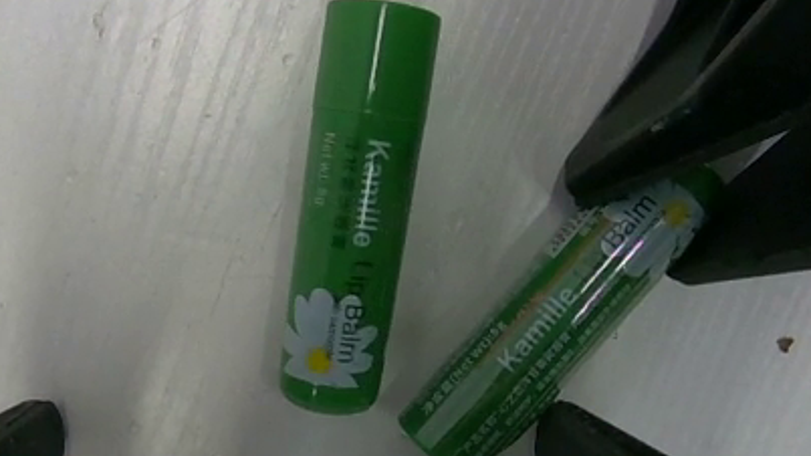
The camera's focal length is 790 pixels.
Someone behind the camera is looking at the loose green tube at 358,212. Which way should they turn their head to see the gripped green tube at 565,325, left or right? right
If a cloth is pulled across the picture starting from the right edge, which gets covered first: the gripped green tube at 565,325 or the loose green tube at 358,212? the gripped green tube
